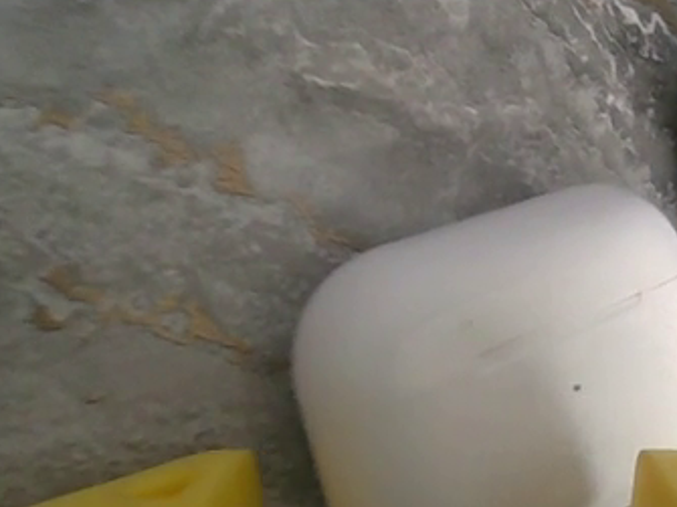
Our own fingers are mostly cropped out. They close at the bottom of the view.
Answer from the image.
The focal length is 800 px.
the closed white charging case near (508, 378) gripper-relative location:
right: 0.009 m / up: 0.010 m / forward: 0.008 m
